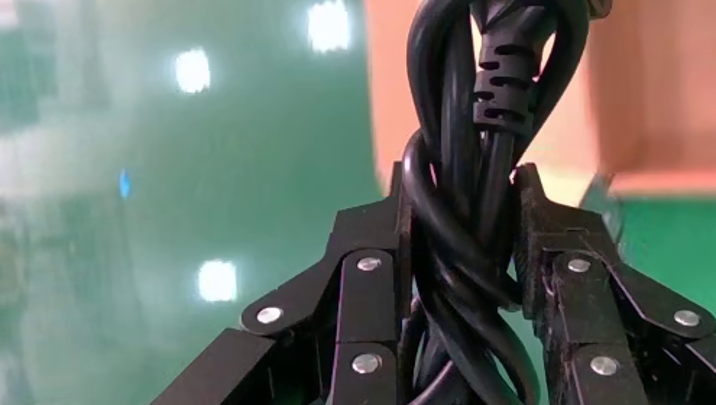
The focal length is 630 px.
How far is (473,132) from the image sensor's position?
0.14 metres

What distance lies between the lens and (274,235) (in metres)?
0.63

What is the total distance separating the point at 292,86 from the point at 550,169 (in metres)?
0.27

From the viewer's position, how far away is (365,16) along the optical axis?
0.50 m

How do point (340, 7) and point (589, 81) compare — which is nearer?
point (589, 81)

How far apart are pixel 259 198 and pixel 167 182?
0.17 meters

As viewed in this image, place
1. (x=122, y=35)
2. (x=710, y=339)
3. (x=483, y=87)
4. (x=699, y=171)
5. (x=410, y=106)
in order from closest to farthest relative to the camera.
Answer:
(x=710, y=339) < (x=483, y=87) < (x=699, y=171) < (x=410, y=106) < (x=122, y=35)

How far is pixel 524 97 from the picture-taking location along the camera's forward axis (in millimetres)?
138

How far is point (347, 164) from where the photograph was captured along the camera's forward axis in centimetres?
54.0

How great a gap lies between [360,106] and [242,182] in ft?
0.61

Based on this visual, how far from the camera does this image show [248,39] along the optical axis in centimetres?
60.5

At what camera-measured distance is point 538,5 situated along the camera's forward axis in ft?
0.44

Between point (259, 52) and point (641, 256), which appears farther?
point (259, 52)

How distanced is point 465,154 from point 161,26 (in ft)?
2.08

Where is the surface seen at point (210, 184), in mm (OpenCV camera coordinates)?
(-155, -20, 692)

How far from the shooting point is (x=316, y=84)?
55.2cm

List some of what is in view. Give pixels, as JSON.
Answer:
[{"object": "power cord", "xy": [488, 116]}]

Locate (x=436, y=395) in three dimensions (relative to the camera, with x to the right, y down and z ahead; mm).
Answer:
(19, 46, 150)
